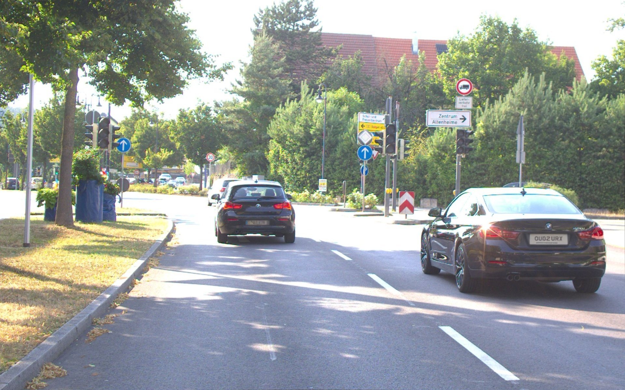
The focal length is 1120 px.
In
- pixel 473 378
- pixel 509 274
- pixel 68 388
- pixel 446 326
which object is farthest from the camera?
pixel 509 274

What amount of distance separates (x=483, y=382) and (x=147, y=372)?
259 centimetres

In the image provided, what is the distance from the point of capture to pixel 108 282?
48.6ft

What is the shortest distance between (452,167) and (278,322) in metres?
50.2

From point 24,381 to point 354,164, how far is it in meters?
59.0

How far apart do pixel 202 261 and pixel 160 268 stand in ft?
5.89

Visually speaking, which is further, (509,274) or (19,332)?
(509,274)

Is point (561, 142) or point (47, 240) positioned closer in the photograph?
point (47, 240)

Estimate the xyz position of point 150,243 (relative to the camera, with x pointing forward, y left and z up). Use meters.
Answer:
(23.02, 3.34, -1.00)

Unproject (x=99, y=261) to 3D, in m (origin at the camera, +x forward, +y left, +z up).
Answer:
(18.08, 3.45, -1.07)

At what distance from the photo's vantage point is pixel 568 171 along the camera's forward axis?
5709 centimetres

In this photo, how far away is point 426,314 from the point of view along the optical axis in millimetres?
12468

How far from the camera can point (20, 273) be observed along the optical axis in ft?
50.8

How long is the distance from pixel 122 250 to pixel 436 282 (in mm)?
6942

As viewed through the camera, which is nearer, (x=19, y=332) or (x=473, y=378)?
(x=473, y=378)

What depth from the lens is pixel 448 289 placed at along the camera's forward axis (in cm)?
1541

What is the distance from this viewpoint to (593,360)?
9.61 meters

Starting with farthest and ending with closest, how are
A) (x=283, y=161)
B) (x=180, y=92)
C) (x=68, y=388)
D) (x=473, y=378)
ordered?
(x=283, y=161) → (x=180, y=92) → (x=473, y=378) → (x=68, y=388)

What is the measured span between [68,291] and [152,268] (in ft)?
13.5

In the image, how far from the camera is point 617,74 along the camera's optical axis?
258ft

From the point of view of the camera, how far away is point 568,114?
56827mm

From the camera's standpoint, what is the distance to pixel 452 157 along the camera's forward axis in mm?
61646

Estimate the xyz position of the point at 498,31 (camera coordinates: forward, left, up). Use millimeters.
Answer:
(78110, -12997, 11402)
